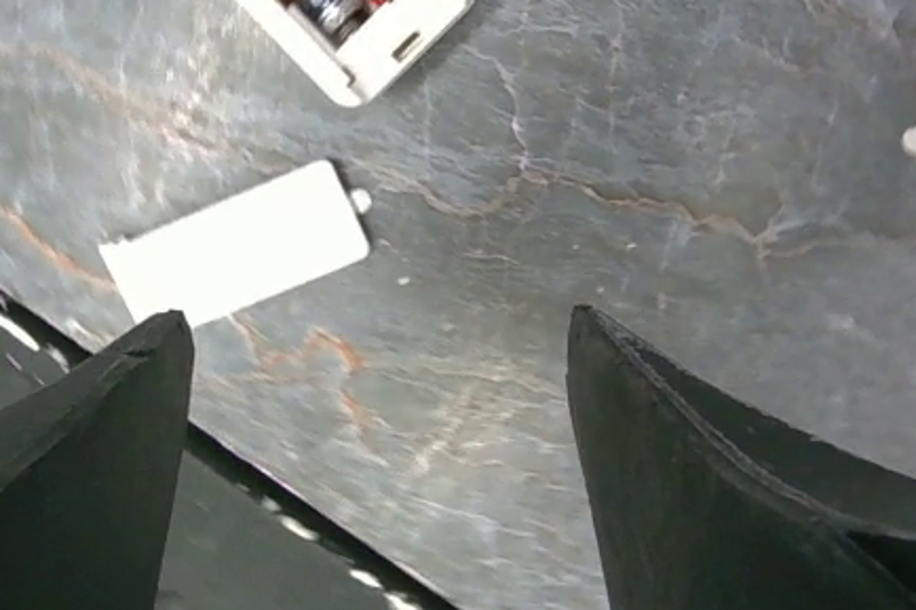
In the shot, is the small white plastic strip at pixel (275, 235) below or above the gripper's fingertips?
above
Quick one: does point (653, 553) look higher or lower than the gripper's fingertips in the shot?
lower
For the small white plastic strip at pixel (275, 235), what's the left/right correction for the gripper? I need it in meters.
0.024 meters left
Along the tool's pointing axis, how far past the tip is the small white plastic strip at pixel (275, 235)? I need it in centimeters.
5.0 centimeters
